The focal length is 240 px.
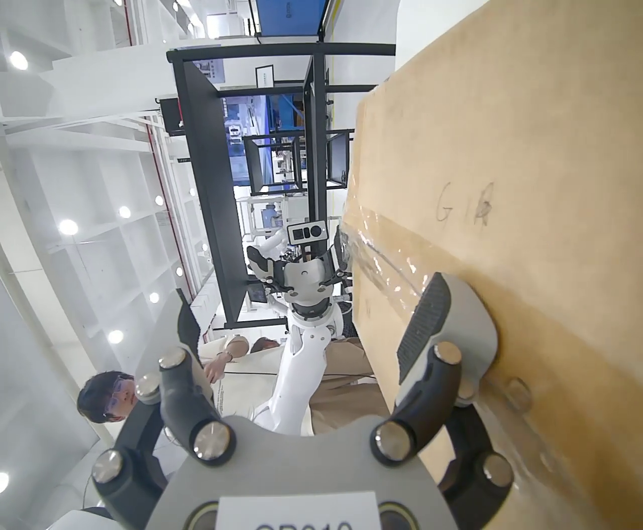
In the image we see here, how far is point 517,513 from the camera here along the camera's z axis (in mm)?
76

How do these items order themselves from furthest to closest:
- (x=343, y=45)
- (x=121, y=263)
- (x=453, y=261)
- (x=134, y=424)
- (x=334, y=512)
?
(x=121, y=263)
(x=343, y=45)
(x=453, y=261)
(x=134, y=424)
(x=334, y=512)

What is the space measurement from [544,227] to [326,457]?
8.4 centimetres

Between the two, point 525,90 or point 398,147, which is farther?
point 398,147

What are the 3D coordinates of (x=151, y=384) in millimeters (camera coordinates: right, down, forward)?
(-51, 36, 72)

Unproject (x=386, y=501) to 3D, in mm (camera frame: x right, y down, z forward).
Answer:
(14, 48, 47)

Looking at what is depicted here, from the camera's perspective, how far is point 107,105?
103.45 inches

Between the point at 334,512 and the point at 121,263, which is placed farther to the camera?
the point at 121,263

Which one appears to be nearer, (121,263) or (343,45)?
(343,45)

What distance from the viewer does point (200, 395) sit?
0.07 metres

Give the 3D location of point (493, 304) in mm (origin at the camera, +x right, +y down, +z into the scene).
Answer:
(60, 13, 81)

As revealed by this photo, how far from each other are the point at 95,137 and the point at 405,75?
5215mm

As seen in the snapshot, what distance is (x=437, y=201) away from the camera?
10.8 centimetres

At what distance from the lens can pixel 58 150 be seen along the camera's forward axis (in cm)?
304.9

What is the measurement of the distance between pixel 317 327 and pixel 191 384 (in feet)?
1.13

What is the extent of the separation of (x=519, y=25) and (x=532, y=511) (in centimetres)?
15.7

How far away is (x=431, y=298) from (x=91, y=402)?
1.13m

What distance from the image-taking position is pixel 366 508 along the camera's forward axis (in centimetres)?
4.5

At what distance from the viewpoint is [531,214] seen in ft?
0.23

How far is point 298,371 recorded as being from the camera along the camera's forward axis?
0.46 m

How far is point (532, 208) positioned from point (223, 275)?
723 mm

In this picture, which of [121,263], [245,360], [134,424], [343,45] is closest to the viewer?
[134,424]

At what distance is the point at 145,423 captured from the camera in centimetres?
6.7
